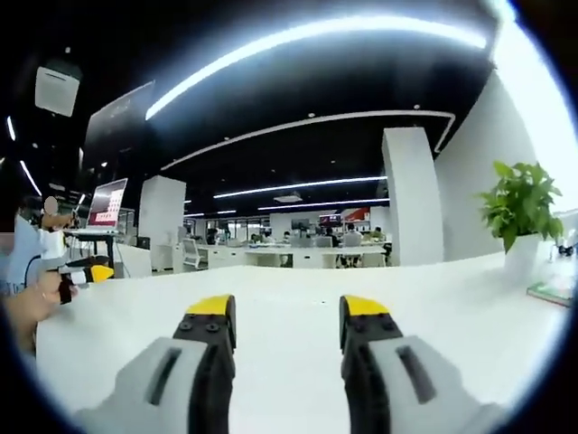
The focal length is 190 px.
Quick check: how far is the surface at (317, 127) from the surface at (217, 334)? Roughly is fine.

2.8 m

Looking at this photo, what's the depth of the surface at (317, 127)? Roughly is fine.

2.5 m

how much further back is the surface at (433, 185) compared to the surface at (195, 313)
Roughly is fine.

1.8 m

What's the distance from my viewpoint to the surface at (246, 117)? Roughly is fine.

2.3 m

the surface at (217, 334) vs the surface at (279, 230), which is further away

The surface at (279, 230)

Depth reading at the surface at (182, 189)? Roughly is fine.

4.4 m

